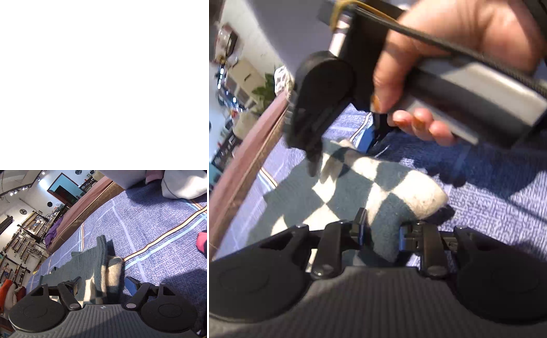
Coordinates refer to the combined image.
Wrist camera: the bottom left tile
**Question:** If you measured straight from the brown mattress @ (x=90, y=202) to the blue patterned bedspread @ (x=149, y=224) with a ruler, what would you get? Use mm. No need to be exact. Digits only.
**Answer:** 696

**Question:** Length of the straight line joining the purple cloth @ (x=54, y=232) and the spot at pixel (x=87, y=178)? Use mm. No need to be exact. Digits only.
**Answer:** 4119

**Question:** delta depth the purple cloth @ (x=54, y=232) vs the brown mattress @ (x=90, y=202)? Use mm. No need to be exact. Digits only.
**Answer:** 249

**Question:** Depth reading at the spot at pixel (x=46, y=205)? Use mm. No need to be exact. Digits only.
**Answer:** 3815

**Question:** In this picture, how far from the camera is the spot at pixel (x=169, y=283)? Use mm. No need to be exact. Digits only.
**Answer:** 102

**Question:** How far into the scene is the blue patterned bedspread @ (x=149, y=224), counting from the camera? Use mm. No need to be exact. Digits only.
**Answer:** 158

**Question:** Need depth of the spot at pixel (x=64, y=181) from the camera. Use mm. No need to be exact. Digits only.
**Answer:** 3300

